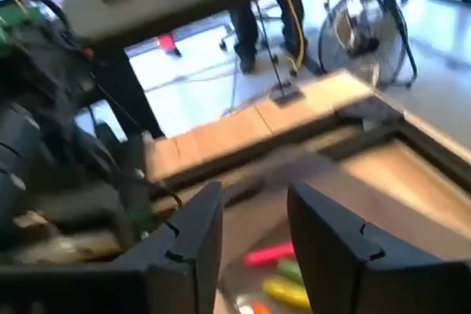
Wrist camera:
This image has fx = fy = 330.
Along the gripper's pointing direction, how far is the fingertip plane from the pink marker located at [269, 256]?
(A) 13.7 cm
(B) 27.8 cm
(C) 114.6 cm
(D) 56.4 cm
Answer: A
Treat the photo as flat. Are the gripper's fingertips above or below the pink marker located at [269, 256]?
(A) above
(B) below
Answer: A
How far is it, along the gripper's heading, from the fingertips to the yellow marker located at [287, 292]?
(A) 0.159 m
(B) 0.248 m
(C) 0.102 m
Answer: C
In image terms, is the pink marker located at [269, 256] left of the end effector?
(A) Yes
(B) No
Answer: B
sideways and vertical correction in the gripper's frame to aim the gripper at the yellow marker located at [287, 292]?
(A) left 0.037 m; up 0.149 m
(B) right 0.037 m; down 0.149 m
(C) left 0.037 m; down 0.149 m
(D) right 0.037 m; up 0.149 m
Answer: B
